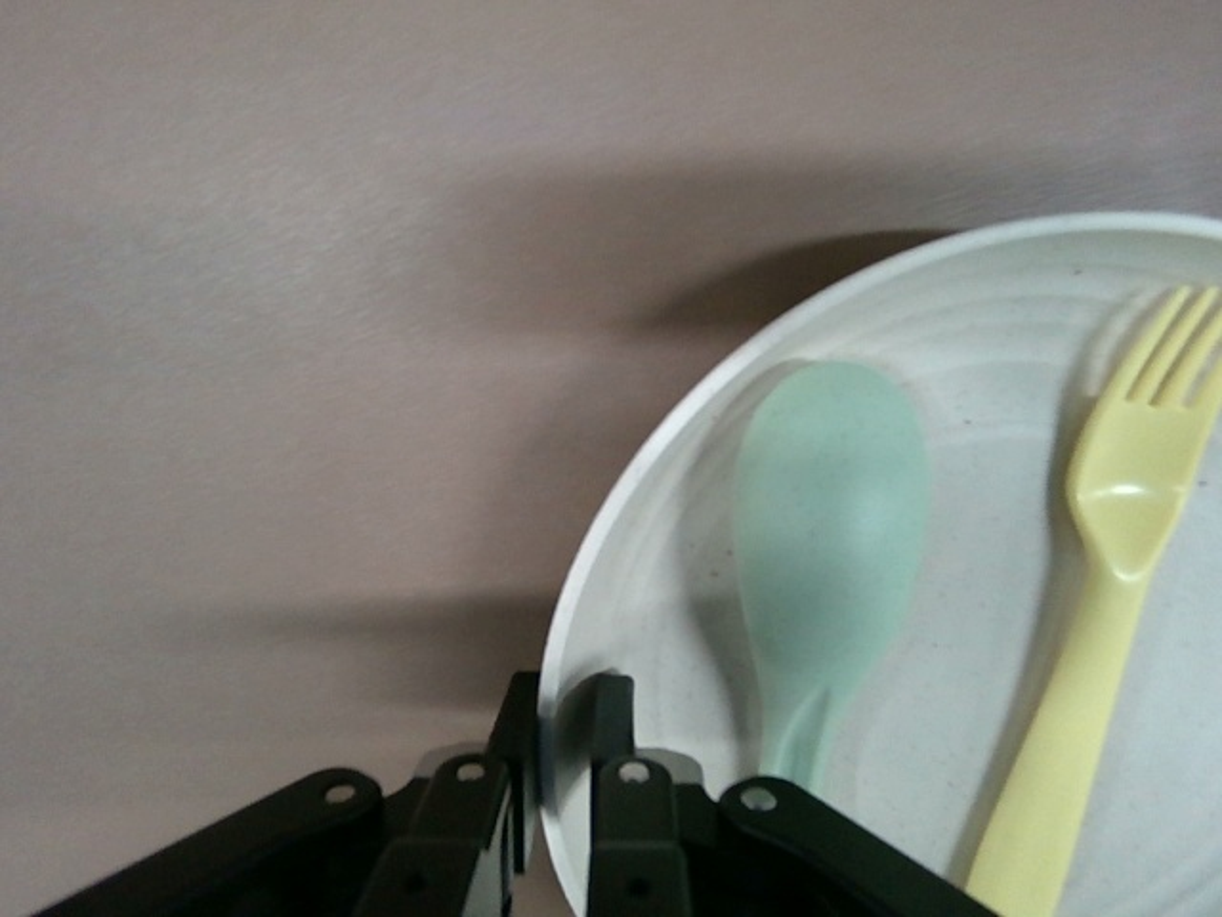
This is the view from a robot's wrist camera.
Edge to edge, how wide is the spoon @ 833,463, in centimeters? Roughly is fine.
4
Depth of the fork @ 1142,438 from the viewer, in centimeters? Roughly is fine.
15
Could you tell me how far apart the spoon @ 833,463 and the plate @ 999,323 really are, in centimeters? Roughly is fine.
4
